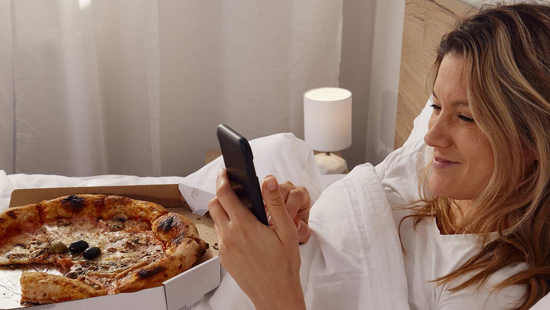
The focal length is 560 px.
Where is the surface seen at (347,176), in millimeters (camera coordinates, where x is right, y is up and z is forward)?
(151, -44, 1141)

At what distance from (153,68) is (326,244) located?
1548 mm

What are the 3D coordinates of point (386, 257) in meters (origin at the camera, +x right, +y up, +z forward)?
(0.19, -0.17, 0.92)

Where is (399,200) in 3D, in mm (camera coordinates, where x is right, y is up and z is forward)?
(260, -95, 1140)

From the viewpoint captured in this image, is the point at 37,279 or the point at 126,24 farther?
the point at 126,24

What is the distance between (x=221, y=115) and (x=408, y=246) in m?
1.66

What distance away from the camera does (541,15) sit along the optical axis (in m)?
0.85

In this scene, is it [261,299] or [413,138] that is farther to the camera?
[413,138]

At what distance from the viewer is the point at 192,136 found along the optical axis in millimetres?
2583

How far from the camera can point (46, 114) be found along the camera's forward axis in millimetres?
2376

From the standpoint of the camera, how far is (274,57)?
236cm

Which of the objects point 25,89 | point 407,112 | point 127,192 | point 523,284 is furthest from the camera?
point 25,89

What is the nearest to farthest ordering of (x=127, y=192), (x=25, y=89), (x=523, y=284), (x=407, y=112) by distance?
(x=523, y=284) → (x=127, y=192) → (x=407, y=112) → (x=25, y=89)

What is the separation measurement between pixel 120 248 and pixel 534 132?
0.74 m

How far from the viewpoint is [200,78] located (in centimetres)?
250

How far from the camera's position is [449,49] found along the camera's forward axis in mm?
939

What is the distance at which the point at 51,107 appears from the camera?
93.5 inches

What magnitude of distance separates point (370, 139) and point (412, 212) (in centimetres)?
154

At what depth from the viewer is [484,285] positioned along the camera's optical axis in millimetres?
826

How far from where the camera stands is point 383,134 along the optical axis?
2387mm

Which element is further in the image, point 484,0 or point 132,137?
point 132,137

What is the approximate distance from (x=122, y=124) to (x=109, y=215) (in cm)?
148

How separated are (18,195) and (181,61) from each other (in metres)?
1.34
